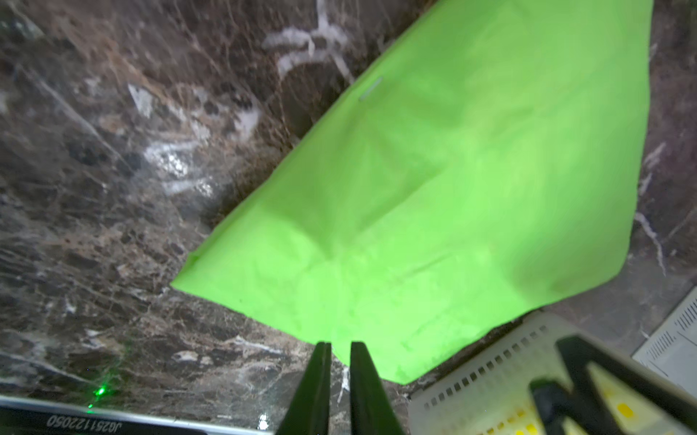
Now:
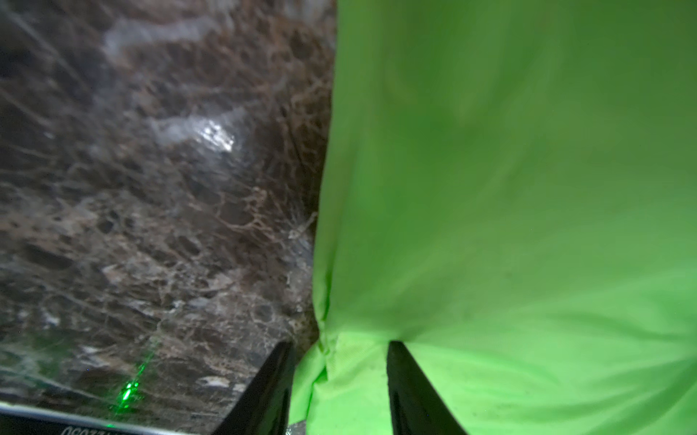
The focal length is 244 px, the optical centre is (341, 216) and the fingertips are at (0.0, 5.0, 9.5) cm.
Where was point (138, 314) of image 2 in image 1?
[135, 299]
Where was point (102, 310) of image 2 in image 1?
[110, 298]
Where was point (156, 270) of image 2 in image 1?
[153, 266]
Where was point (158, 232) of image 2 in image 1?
[158, 241]
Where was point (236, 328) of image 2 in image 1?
[205, 306]
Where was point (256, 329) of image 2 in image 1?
[218, 306]
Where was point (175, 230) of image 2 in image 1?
[169, 240]
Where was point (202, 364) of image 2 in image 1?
[177, 340]
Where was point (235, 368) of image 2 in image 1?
[202, 341]
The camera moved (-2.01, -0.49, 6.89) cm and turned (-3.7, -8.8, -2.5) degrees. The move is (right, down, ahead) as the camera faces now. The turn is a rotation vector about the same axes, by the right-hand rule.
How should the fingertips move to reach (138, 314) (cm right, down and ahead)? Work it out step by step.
Match in image 1: (135, 299)
Lens distortion: small
Corrected for the turn = (135, 299) rotated by (3.7, 8.8, 2.5) degrees = (192, 267)
Disparity in x = 192 - 138 = 54 px
Pixels from centre = 192 - 341 = -149 px
Depth = (focal length * move right - pixels from centre * move ahead) / disparity = (244 * (-2.01) - (-149) * 6.89) / 54 = (-490.44 - (-1026.61)) / 54 = 536.17 / 54 = 9.9 cm
Right of the camera ~ -8.2 cm
Down from the camera ~ 3.8 cm
Offset = (right, down, depth) - fingertips = (-8.2, 3.8, 9.9) - (0.0, 5.0, 9.5) = (-8.2, -1.2, 0.4) cm
Between the fingers? no
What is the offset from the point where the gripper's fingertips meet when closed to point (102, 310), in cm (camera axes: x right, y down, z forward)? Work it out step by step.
Match in image 1: (110, 298)
Lens distortion: small
Corrected for the turn = (110, 298) rotated by (3.7, 8.8, 2.5) degrees = (173, 264)
Disparity in x = 173 - 102 = 71 px
Pixels from centre = 173 - 341 = -168 px
Depth = (focal length * move right - pixels from centre * move ahead) / disparity = (244 * (-2.01) - (-168) * 6.89) / 71 = (-490.44 - (-1157.52)) / 71 = 667.08 / 71 = 9.4 cm
Right of the camera ~ -9.3 cm
Down from the camera ~ 3.4 cm
Offset = (right, down, depth) - fingertips = (-9.3, 3.4, 9.4) - (0.0, 5.0, 9.5) = (-9.3, -1.6, -0.1) cm
Between the fingers? no
